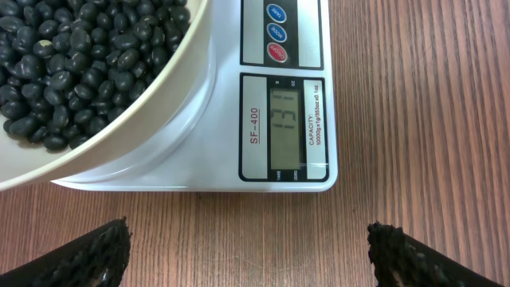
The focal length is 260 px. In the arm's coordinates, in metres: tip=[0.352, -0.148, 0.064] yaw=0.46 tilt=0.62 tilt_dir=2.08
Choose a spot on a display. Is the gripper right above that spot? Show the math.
Display: pixel (284, 98)
Spot straight below the gripper: (257, 213)
Error right in the picture ≈ 0.016 m
Error up in the picture ≈ 0.073 m
Picture right, in the arm's axes = (cos(yaw), sin(yaw)) = (cos(0.46), sin(0.46)) = (0.896, 0.444)
Picture up, in the arm's axes = (-sin(yaw), cos(yaw)) = (-0.444, 0.896)
Move = error right * picture right + error up * picture up = 0.016 * (0.896, 0.444) + 0.073 * (-0.444, 0.896) = (-0.018, 0.073) m
Goal = tip + move = (0.352, -0.148) + (-0.018, 0.073) = (0.334, -0.075) m
Distance to move = sqrt((-0.018)^2 + 0.073^2) = 0.075 m
Lined up (within 0.02 m)? 0.075 >= 0.02, so no
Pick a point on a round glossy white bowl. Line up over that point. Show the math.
Round glossy white bowl: pixel (149, 119)
Spot straight below the gripper: (257, 213)
Error right in the picture ≈ -0.034 m
Error up in the picture ≈ 0.039 m
Picture right, in the arm's axes = (cos(yaw), sin(yaw)) = (cos(0.46), sin(0.46)) = (0.896, 0.444)
Picture up, in the arm's axes = (-sin(yaw), cos(yaw)) = (-0.444, 0.896)
Move = error right * picture right + error up * picture up = -0.034 * (0.896, 0.444) + 0.039 * (-0.444, 0.896) = (-0.048, 0.020) m
Goal = tip + move = (0.352, -0.148) + (-0.048, 0.020) = (0.304, -0.128) m
Distance to move = sqrt((-0.048)^2 + 0.020^2) = 0.052 m
Lined up before the move (within 0.02 m)? 0.052 >= 0.02, so no
